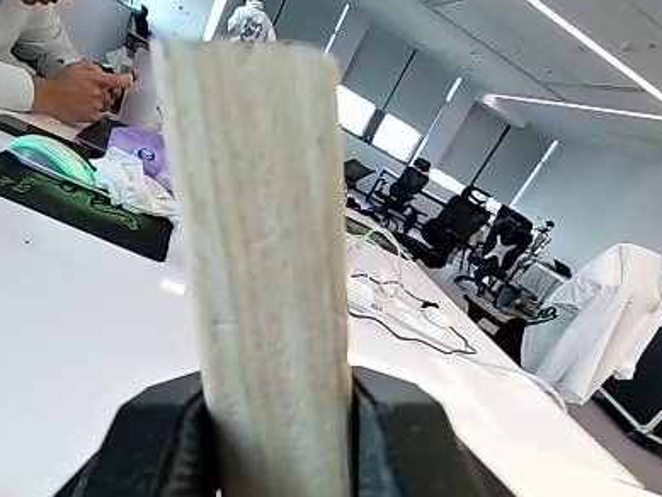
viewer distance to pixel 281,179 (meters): 0.074
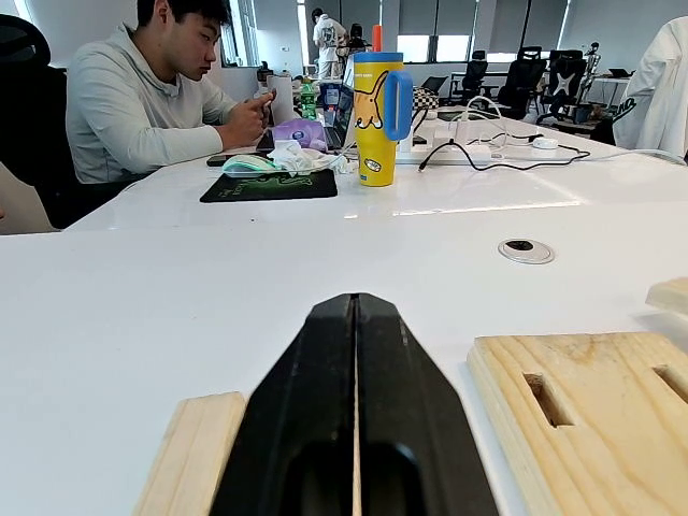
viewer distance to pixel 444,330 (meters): 0.271
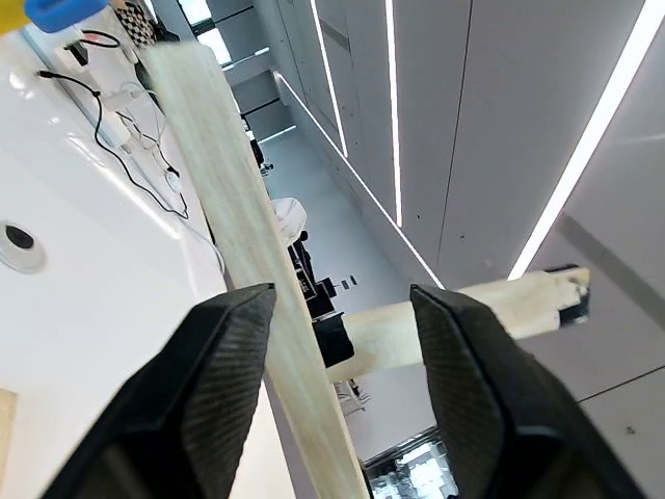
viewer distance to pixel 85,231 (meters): 0.421
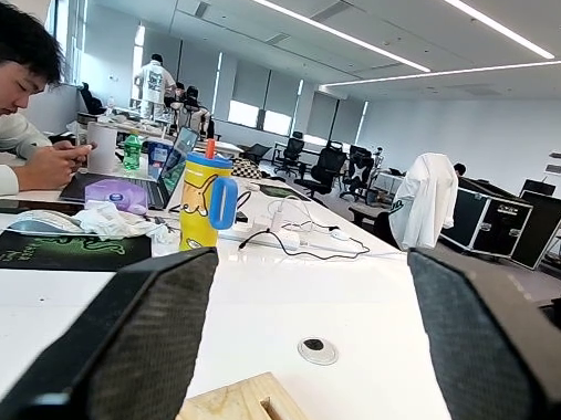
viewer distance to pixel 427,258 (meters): 0.082
